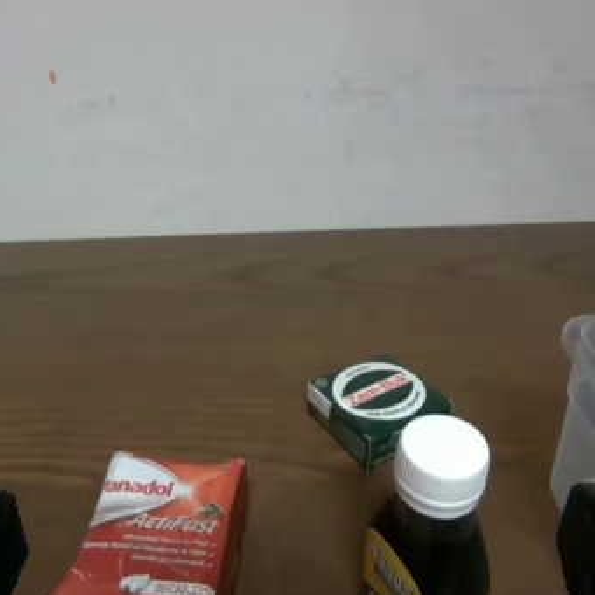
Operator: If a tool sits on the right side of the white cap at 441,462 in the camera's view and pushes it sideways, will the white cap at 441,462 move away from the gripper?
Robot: No
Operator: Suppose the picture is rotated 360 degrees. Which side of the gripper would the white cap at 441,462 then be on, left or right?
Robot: Right
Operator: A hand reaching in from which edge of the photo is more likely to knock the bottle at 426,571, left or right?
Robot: Right
